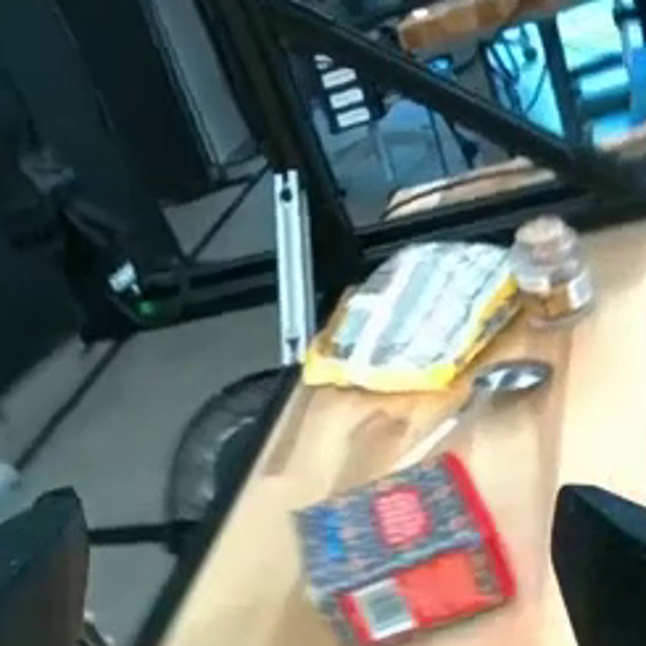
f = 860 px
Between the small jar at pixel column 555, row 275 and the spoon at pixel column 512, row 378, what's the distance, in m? 0.07 metres
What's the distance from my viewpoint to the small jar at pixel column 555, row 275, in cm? 51 centimetres
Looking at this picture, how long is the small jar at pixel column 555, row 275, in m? 0.06 metres
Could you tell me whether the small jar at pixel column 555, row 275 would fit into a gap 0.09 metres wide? yes
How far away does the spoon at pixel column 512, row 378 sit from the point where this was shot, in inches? 19 inches
